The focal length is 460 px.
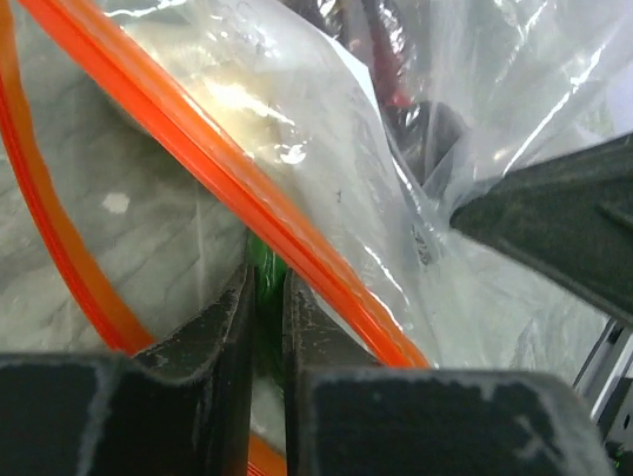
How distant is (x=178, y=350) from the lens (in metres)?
0.08

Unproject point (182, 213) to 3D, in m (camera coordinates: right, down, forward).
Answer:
(-0.044, -0.008, 0.150)

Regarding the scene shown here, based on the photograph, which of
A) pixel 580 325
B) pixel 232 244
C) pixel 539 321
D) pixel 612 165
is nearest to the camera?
pixel 612 165

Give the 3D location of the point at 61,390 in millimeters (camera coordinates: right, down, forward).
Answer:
(-18, 11, 32)

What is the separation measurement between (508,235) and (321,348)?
6.9 cm

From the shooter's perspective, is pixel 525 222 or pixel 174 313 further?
pixel 174 313

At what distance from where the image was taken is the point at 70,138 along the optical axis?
5.04 inches

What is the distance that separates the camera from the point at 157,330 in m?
0.14

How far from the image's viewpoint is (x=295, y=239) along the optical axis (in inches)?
3.99

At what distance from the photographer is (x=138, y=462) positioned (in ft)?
0.12

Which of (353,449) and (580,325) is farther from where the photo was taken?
(580,325)

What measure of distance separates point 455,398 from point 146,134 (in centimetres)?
13.5

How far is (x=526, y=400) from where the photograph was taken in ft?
0.11

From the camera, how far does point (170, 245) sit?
146mm

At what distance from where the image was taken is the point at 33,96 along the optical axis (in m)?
0.12

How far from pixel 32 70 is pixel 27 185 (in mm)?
33

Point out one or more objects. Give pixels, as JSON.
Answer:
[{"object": "orange zip strip", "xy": [211, 163]}]
